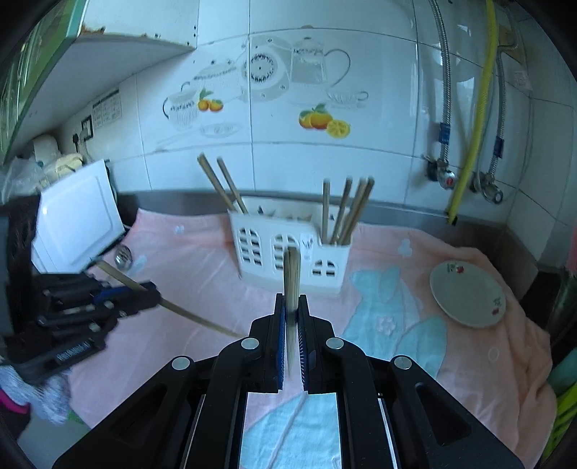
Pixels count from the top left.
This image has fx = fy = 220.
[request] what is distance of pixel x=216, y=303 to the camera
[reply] About 36.1 cm.
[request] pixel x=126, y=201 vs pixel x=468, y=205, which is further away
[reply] Probably pixel x=126, y=201.
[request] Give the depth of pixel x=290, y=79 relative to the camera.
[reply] About 33.6 cm.
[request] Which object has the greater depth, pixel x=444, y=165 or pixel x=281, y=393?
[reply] The more distant is pixel x=444, y=165.
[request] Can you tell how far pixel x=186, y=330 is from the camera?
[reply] I'd say 31.1 cm.
